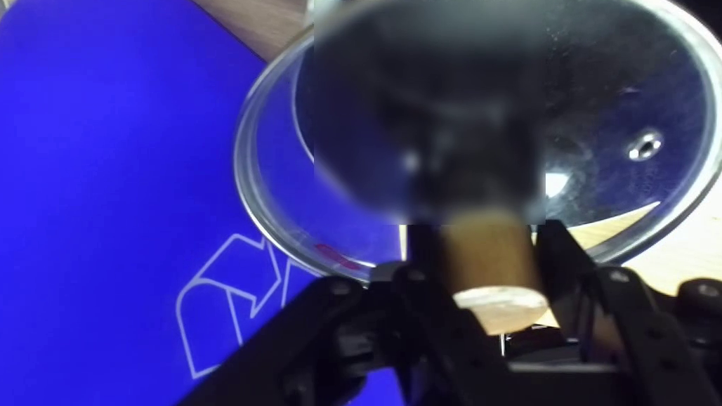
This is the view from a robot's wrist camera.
### Which is nearer to us in this shot, the spot at column 137, row 387 or the spot at column 663, row 274?
a) the spot at column 137, row 387 b) the spot at column 663, row 274
a) the spot at column 137, row 387

### With the spot at column 238, row 371 as zero, what's the depth of the spot at column 86, row 400?
a) 21 centimeters b) 5 centimeters c) 3 centimeters d) 10 centimeters
b) 5 centimeters

### What distance separates the spot at column 123, row 30 from the camera?
a) 8 centimeters b) 5 centimeters c) 21 centimeters d) 13 centimeters
c) 21 centimeters

